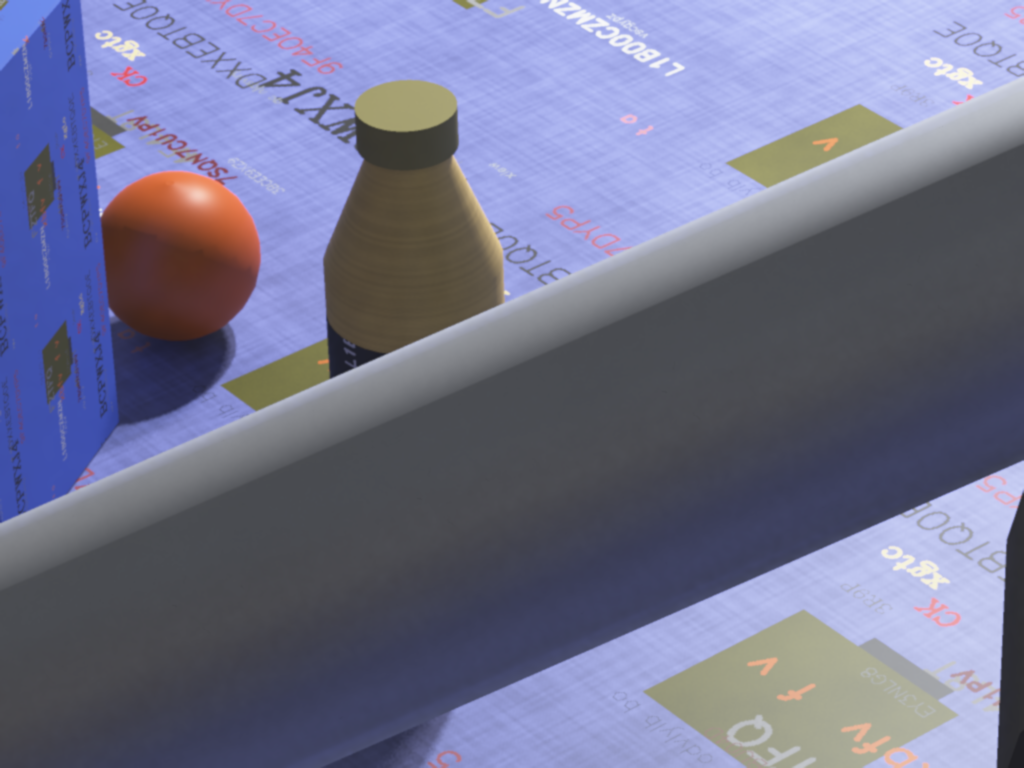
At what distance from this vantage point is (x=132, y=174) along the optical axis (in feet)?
5.370

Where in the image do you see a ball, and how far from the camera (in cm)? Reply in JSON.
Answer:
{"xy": [178, 255], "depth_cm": 150.7}

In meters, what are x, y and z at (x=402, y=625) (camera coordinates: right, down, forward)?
(-0.023, 0.050, 0.959)

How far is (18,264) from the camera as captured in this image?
4.602 ft

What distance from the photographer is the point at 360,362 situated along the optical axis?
1.353 metres

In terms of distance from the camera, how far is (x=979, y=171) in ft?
3.159

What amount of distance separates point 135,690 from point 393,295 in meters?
0.393

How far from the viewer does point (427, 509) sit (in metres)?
0.956

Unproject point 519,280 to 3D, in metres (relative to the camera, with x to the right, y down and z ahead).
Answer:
(0.003, -0.035, 1.570)

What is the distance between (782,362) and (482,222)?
1.312 feet

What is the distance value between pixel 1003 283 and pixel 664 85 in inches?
28.76

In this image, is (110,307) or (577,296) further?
(110,307)

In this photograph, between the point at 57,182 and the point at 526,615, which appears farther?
the point at 57,182

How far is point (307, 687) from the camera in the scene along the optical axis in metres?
0.961

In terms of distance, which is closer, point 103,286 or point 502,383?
point 502,383

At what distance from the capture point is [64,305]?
144.3 centimetres

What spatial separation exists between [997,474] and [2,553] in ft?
1.829

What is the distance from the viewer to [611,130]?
1653 millimetres
